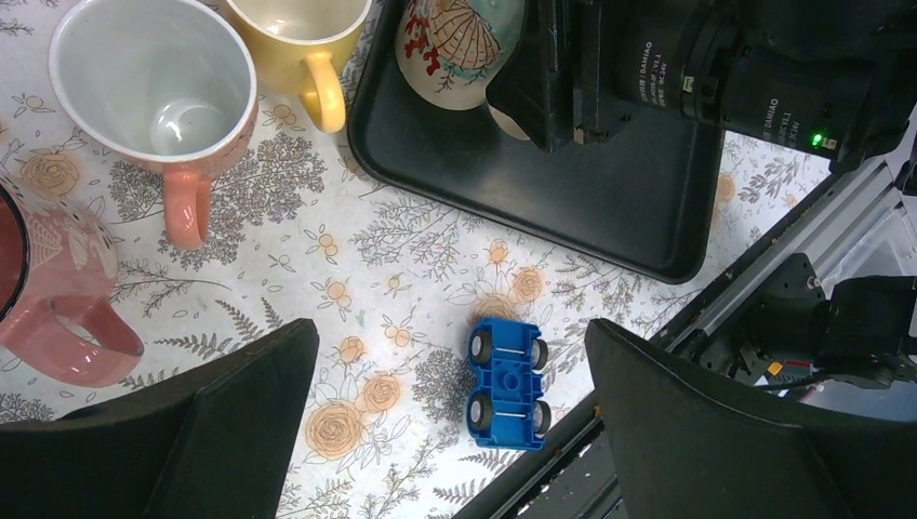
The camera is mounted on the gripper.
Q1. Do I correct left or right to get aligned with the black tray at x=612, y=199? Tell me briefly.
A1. For the black tray, it's right.

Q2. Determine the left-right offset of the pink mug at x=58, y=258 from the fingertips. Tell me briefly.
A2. It's 18 centimeters to the left.

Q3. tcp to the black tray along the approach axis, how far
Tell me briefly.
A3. That'd be 24 centimeters.

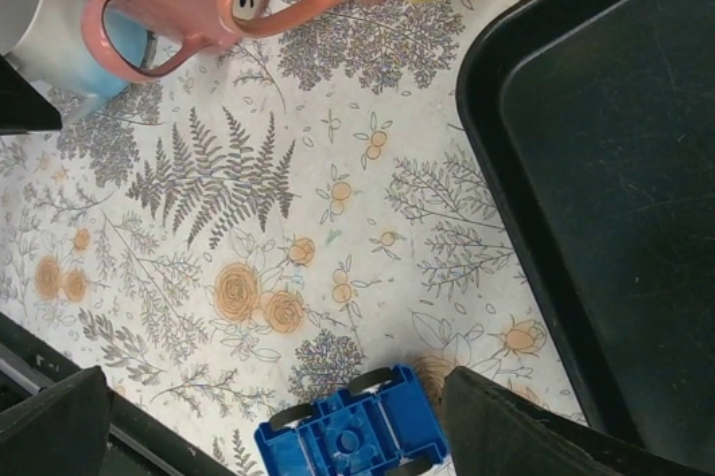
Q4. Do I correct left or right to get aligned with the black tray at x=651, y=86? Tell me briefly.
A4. For the black tray, it's right.

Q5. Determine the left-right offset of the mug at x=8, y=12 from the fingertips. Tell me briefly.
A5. It's 19 centimeters to the left.

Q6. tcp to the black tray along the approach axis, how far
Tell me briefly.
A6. That'd be 16 centimeters.

